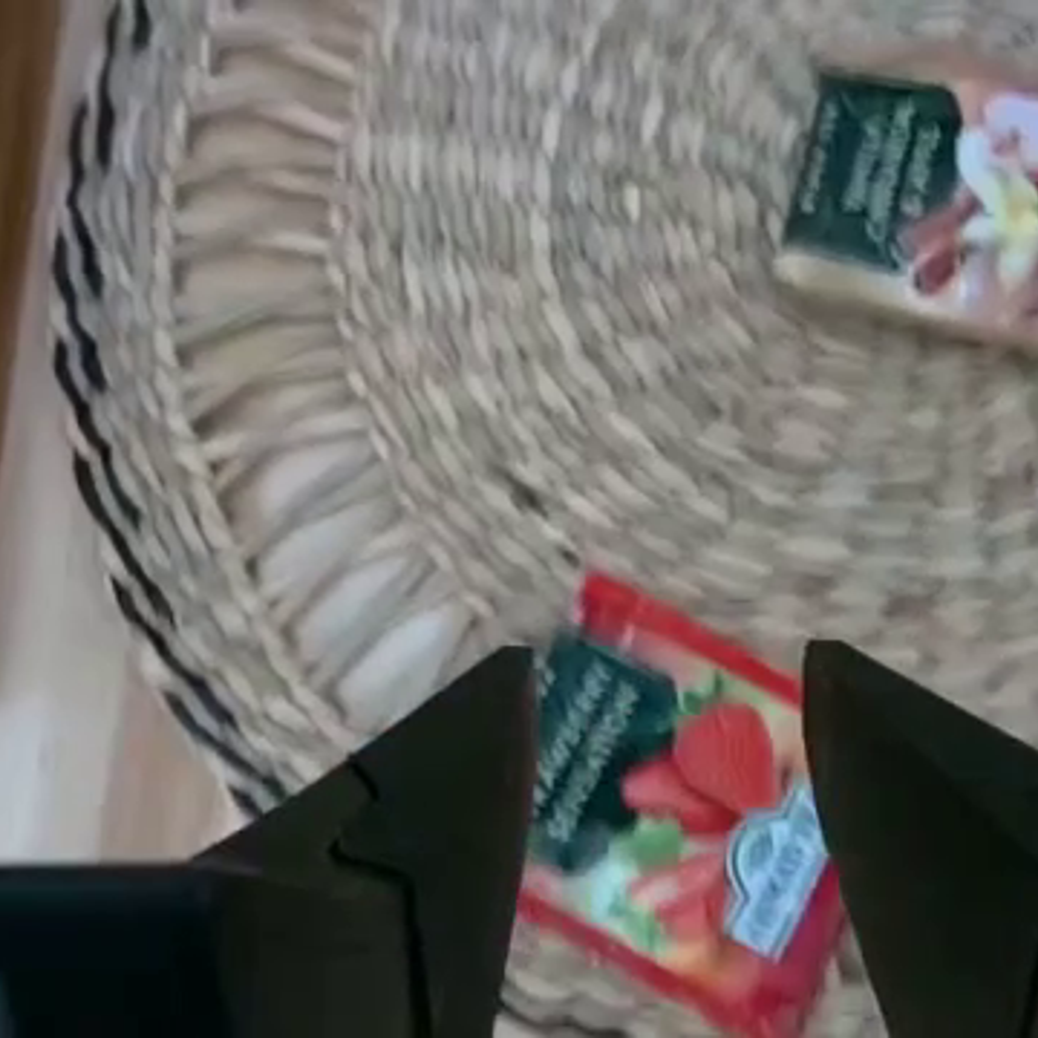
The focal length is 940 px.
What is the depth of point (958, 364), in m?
0.192
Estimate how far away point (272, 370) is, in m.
0.203
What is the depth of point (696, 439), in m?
0.194
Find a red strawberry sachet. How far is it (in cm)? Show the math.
Pixel: (679, 880)
Opposite edges: (609, 960), (768, 666)
Apparent span = √((768 - 609)² + (960 - 666)²) = 334 px
Real span ≈ 6.5 cm
Depth = focal length × real span / apparent span = 940 × 6.5 / 334 = 18.3 cm
